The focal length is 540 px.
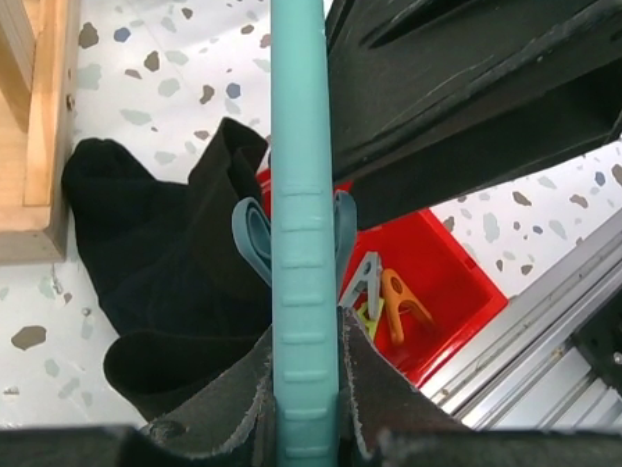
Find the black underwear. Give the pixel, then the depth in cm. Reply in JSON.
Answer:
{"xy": [170, 266], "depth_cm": 34.6}

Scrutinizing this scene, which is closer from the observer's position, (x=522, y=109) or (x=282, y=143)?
(x=282, y=143)

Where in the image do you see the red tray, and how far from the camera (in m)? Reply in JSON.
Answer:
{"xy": [454, 273], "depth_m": 0.350}

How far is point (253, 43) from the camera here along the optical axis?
47.3 cm

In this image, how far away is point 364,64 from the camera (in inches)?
4.33

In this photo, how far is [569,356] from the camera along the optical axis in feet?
1.367

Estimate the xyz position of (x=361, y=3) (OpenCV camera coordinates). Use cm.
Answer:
(1.1, -4.8, 11.1)

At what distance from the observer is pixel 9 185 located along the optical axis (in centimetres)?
37.5

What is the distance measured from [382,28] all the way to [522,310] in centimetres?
37.2

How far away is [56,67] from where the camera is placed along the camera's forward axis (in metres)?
0.363

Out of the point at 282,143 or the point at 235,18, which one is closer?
the point at 282,143

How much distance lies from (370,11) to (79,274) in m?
0.312

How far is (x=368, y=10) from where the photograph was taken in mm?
110

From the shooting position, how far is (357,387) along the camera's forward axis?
89 mm

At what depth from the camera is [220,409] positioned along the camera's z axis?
0.087m

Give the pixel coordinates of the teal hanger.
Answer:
(301, 141)

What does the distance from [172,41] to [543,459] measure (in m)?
0.475

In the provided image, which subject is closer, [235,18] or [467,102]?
[467,102]

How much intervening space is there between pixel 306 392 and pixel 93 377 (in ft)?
0.956

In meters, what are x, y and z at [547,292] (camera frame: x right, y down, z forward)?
(0.199, 0.049, 0.440)
